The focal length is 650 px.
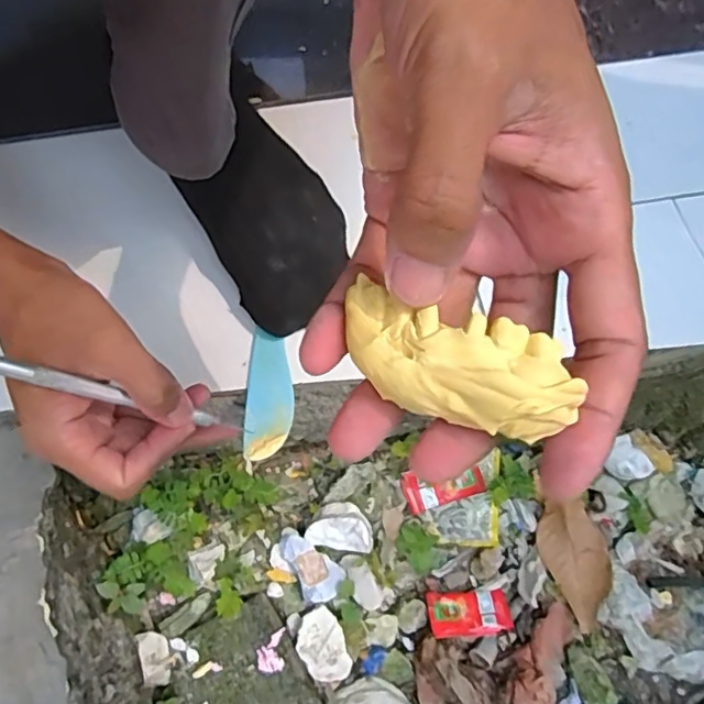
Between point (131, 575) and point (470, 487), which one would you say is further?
point (470, 487)

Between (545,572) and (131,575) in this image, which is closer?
(131,575)

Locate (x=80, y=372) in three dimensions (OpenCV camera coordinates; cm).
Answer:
(-12.5, 0.9, 30.0)

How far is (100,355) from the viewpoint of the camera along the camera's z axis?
0.983 feet

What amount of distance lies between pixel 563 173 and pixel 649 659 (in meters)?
0.49

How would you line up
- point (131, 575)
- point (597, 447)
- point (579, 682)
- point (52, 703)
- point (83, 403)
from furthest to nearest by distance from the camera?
point (579, 682) → point (131, 575) → point (52, 703) → point (83, 403) → point (597, 447)

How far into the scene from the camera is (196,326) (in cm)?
43.3

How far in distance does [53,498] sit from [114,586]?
77 millimetres

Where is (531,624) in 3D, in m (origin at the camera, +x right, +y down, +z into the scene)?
(0.139, 0.211, 0.504)

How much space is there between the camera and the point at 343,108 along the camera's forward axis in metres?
0.50

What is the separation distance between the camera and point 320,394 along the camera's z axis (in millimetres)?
435

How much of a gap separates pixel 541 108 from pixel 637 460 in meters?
0.47

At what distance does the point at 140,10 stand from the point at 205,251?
179 millimetres

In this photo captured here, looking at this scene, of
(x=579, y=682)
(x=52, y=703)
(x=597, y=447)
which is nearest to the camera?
(x=597, y=447)

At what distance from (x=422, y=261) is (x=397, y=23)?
5.6 cm

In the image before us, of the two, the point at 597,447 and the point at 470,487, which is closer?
the point at 597,447

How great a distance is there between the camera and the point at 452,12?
0.466 feet

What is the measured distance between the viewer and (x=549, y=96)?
156 millimetres

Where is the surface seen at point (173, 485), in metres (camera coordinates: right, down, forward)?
(-0.133, 0.099, 0.482)

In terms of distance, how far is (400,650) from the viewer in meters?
0.50

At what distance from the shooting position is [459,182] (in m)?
0.14

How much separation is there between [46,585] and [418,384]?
32.6 cm

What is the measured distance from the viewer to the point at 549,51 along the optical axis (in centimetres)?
15.2
